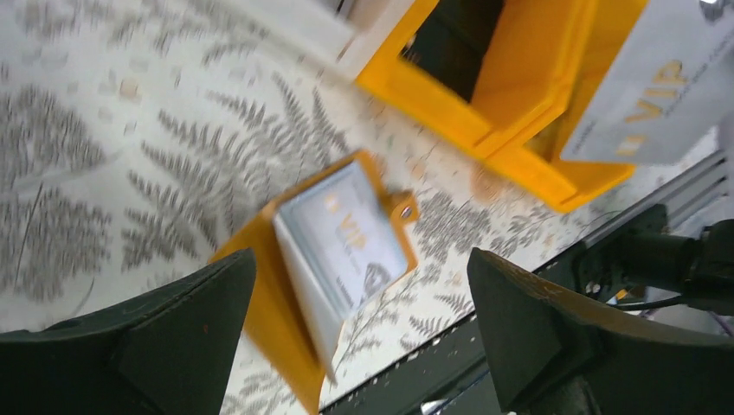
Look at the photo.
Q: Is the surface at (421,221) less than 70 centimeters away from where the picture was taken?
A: Yes.
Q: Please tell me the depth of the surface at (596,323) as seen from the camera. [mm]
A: 73 millimeters, roughly.
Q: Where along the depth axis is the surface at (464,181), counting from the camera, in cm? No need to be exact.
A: Around 32 centimeters.
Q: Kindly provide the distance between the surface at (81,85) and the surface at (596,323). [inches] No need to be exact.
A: Around 10 inches, point to point.
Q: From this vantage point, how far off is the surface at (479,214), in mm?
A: Looks like 336 millimeters.
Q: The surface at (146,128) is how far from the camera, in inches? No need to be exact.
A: About 8 inches from the camera.
